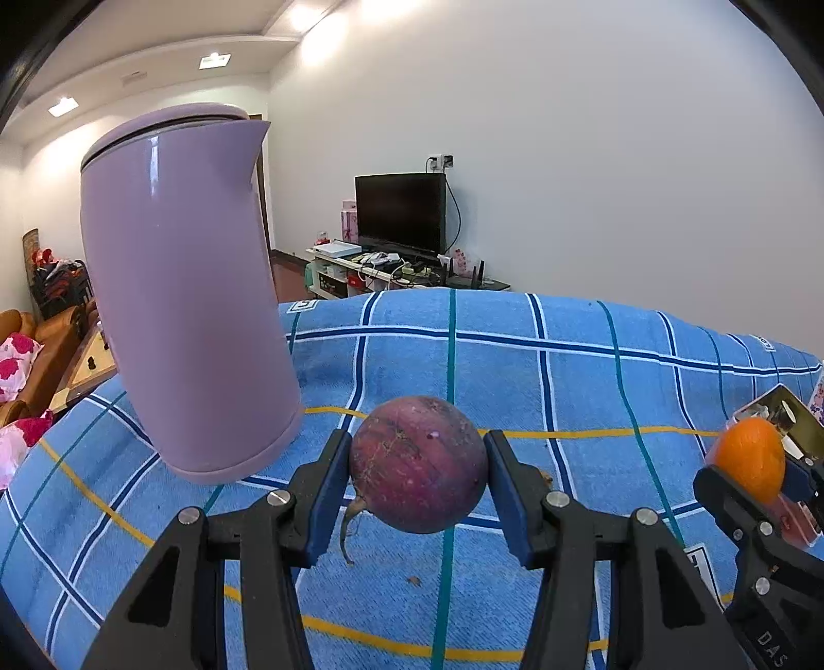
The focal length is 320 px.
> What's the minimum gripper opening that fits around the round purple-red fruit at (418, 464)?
46 mm.
